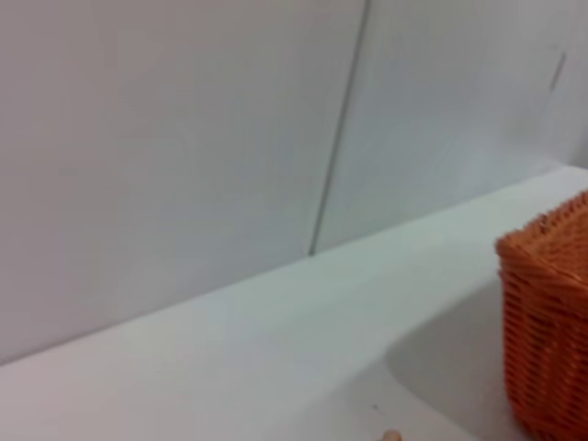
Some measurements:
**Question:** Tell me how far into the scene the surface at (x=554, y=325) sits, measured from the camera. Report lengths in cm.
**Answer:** 26.5 centimeters

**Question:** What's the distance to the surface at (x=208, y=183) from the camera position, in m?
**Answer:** 0.355 meters

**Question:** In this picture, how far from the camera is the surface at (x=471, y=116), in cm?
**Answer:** 58.8 centimeters

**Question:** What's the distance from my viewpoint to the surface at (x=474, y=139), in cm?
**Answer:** 61.9 centimeters

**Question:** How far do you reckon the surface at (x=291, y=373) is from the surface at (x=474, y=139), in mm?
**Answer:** 392 millimeters

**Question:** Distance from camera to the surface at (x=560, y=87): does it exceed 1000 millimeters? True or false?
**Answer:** false

